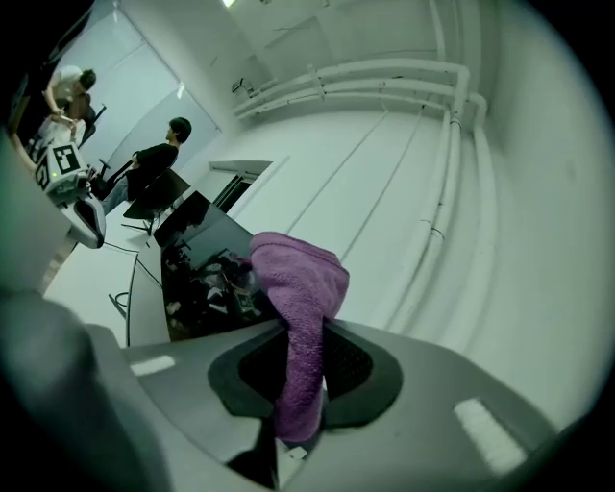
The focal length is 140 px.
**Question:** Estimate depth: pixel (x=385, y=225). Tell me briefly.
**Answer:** Approximately 21.0 inches.

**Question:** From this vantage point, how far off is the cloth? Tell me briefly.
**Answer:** 4.0 inches or so.

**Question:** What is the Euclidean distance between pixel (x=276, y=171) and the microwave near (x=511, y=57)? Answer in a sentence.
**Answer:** I don't see any microwave in this image.

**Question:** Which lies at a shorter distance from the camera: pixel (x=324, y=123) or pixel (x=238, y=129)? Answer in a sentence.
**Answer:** Pixel (x=324, y=123) is closest.

